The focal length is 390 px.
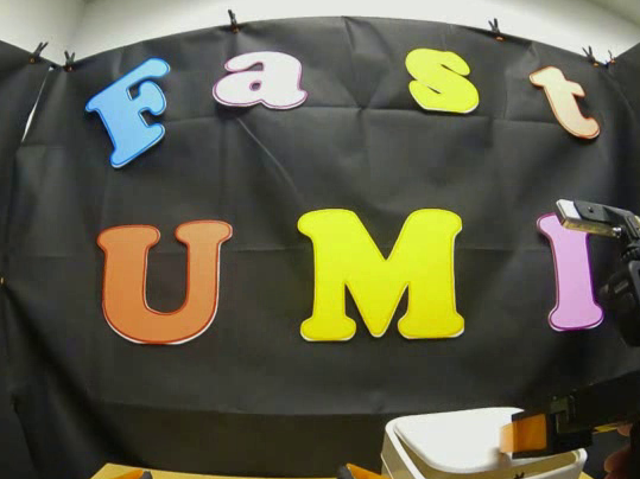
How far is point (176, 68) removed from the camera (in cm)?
82.1

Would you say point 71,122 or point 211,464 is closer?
point 211,464

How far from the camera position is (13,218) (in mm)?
660

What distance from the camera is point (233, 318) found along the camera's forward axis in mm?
712

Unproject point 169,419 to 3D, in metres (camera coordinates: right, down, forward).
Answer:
(-0.301, 0.409, 0.641)

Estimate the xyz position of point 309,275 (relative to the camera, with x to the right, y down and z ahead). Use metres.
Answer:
(-0.021, 0.081, 0.745)

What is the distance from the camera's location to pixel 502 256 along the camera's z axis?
751 millimetres

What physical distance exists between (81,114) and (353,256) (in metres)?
0.77

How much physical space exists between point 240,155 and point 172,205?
0.19m

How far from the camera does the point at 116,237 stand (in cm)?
72.1

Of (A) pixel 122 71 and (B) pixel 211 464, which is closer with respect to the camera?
(B) pixel 211 464

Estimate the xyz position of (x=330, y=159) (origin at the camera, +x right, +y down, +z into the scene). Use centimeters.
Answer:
(2.7, -19.6, 80.0)

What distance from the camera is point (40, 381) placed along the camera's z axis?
1.998ft

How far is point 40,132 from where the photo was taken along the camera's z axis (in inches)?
28.91

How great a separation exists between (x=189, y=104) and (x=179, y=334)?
59.2cm

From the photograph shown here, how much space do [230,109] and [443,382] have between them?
79.8 cm

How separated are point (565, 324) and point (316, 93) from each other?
80.1 cm

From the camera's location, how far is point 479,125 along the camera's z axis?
2.755ft

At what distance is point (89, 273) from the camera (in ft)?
2.29

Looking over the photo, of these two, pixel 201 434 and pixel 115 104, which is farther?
pixel 115 104

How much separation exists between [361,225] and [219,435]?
1.866ft
